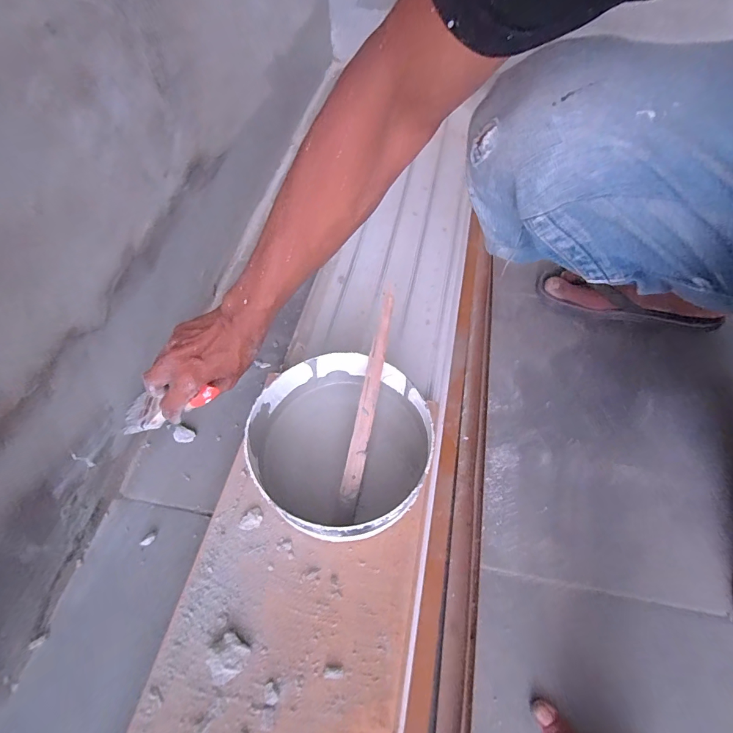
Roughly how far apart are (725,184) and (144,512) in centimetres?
61.1

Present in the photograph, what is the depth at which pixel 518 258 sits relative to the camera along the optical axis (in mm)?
408

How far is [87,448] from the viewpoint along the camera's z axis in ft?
1.423

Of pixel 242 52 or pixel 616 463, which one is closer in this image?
pixel 616 463

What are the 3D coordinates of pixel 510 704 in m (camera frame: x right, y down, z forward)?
(0.134, 0.314, 0.365)

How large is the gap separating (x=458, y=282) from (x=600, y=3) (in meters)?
0.393

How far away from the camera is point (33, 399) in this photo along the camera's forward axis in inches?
14.27

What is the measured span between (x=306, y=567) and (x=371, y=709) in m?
0.122

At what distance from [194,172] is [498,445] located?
1.785ft

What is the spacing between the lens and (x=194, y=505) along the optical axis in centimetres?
46.1

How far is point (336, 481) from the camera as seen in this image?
42.6 centimetres

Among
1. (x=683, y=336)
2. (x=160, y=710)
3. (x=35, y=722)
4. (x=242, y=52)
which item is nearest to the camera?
(x=160, y=710)

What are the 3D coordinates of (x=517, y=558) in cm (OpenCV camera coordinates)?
(16.1, 20.5, 42.0)

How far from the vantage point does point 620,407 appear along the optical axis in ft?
1.691

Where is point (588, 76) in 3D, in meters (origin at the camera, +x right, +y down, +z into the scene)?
(0.141, -0.185, 0.250)

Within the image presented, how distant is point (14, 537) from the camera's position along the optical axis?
374 mm

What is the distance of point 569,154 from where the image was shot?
26.2 cm

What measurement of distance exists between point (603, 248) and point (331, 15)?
104.4 cm

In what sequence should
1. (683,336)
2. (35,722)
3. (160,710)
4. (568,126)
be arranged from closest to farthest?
(568,126) < (160,710) < (35,722) < (683,336)

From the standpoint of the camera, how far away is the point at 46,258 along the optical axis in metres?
0.358

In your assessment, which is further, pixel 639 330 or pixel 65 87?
pixel 639 330

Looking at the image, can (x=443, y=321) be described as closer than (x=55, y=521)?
No

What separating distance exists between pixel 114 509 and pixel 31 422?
5.93 inches
